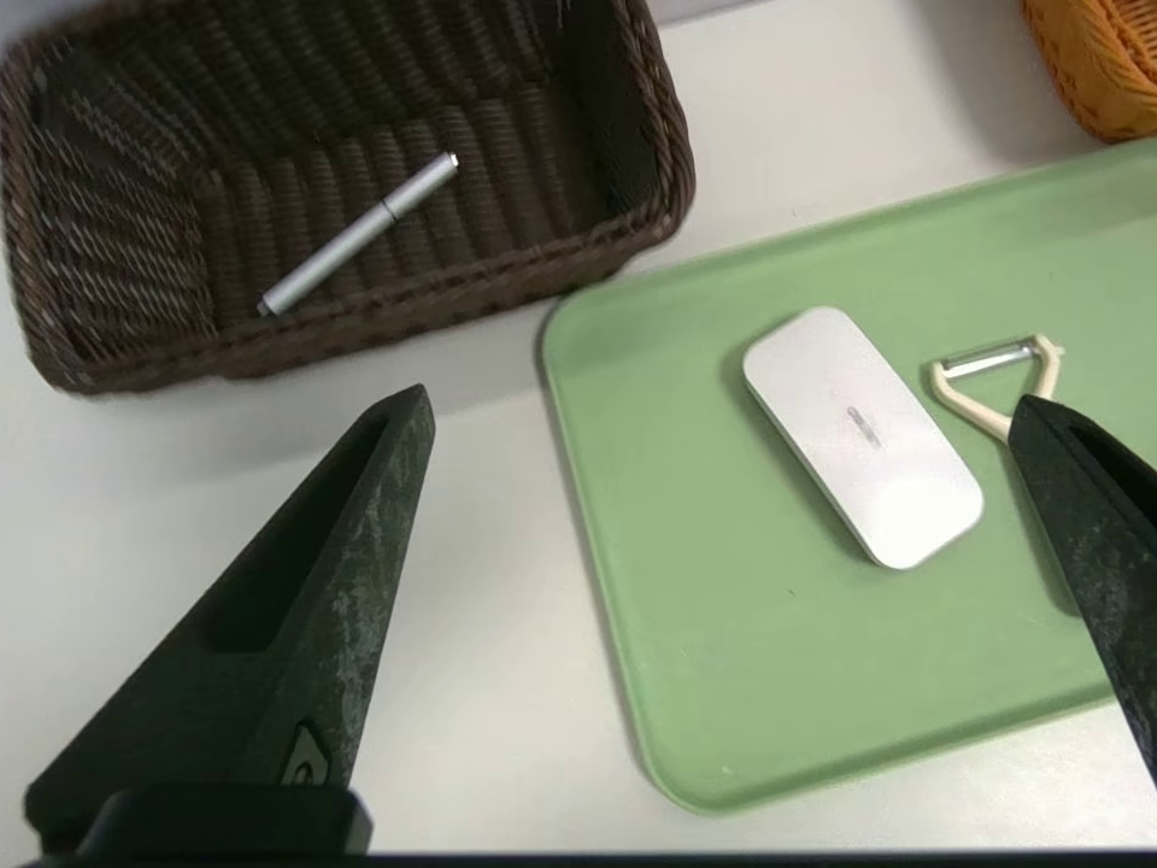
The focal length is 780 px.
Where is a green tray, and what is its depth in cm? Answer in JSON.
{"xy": [733, 675], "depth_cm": 37.1}
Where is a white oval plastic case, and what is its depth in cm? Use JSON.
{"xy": [864, 435], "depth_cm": 36.7}
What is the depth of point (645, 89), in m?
0.344
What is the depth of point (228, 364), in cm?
33.6
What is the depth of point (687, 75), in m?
0.475
